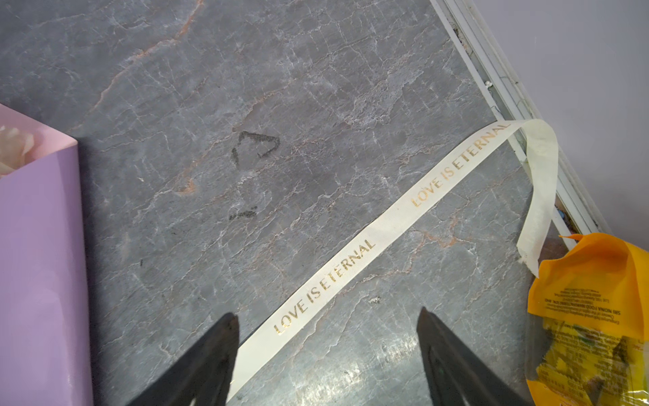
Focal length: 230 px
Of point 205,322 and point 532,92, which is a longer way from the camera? point 532,92
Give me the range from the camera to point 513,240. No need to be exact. around 21 cm
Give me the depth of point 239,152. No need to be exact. around 23 cm
